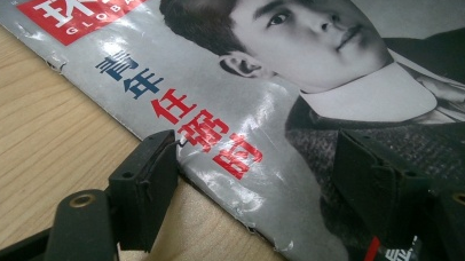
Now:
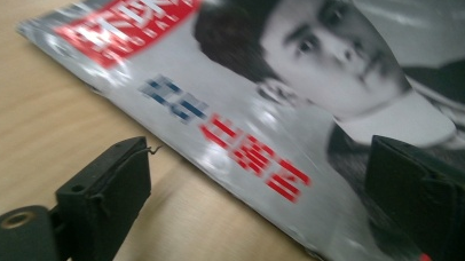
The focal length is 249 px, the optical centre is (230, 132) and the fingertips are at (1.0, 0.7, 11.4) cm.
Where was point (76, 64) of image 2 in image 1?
[35, 40]
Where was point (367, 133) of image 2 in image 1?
[334, 107]
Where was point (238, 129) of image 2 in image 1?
[192, 104]
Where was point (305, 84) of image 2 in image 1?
[273, 55]
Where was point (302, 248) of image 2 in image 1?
[244, 226]
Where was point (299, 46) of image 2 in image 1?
[271, 19]
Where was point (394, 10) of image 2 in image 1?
out of view
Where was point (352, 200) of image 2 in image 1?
[304, 177]
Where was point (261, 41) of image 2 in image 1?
[231, 14]
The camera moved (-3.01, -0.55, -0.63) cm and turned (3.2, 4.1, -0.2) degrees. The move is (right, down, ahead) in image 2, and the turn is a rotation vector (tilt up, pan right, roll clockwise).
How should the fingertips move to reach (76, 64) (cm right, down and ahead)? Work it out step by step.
Same point in image 1: (35, 40)
Lens distortion: small
With the camera's turn undone = (35, 40) rotated by (-3.2, -4.1, 0.2) degrees = (9, 50)
Parallax in x = 9 − 76 = -67 px
Pixels from centre = 9 − 230 = -221 px
Depth = (focal length × move right − pixels from centre × move ahead) / parallax = (249 × (-3.01) − (-221) × (-0.63)) / (-67) = (-749.49 − 139.23) / (-67) = -888.72 / (-67) = 13.3 cm
Right of the camera = (x − centre x) × depth / focal length = (76 − 230) × 13.3 / 249 = -8.2 cm
Down from the camera = (y − centre y) × depth / focal length = (64 − 132) × 13.3 / 249 = -3.6 cm
From the fingertips = (right, down, depth) − fingertips = (-8.2, -3.6, 13.3) − (1.0, 0.7, 11.4) = (-9.2, -4.3, 1.9) cm
Would the fingertips close on that exact spot? no
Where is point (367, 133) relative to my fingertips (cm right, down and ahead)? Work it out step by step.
Same point in image 1: (334, 107)
Lens distortion: small
With the camera's turn undone = (334, 107) rotated by (-3.2, -4.1, 0.2) degrees = (313, 122)
Parallax in x = 313 − 367 = -54 px
Pixels from centre = 313 − 230 = 83 px
Depth = (focal length × move right − pixels from centre × move ahead) / parallax = (249 × (-3.01) − 83 × (-0.63)) / (-54) = (-749.49 − (-52.29)) / (-54) = -697.2 / (-54) = 12.9 cm
Right of the camera = (x − centre x) × depth / focal length = (367 − 230) × 12.9 / 249 = 7.1 cm
Down from the camera = (y − centre y) × depth / focal length = (133 − 132) × 12.9 / 249 = 0.1 cm
From the fingertips = (right, down, depth) − fingertips = (7.1, 0.1, 12.9) − (1.0, 0.7, 11.4) = (6.1, -0.6, 1.5) cm
Would the fingertips close on that exact spot? no
